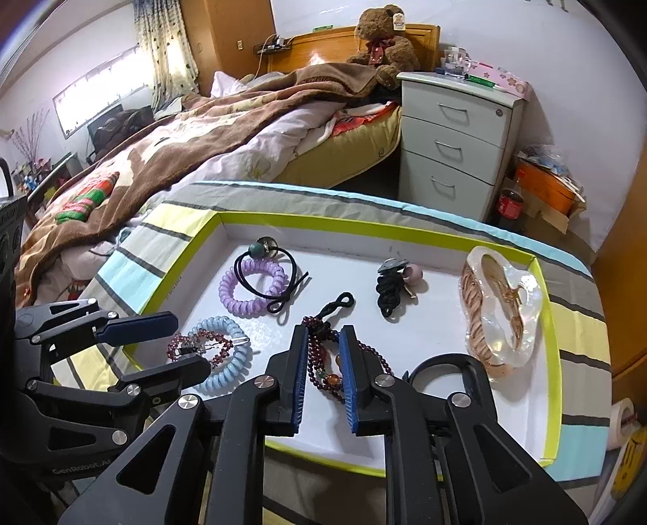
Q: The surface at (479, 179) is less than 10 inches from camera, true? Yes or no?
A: No.
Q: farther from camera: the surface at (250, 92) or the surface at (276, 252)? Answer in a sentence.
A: I'd go with the surface at (250, 92).
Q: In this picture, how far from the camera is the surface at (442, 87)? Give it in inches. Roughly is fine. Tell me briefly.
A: 22 inches or so.
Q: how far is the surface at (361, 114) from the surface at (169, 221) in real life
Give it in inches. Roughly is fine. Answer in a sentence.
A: My estimate is 30 inches.
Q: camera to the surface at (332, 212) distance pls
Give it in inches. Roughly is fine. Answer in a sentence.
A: The depth is 10 inches.
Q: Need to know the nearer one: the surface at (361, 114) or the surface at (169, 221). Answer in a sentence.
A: The surface at (169, 221) is nearer the lens.
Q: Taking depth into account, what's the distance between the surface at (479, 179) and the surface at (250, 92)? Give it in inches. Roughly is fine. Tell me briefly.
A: Close to 45 inches.
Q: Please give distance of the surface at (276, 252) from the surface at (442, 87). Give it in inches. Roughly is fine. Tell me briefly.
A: About 31 inches apart.
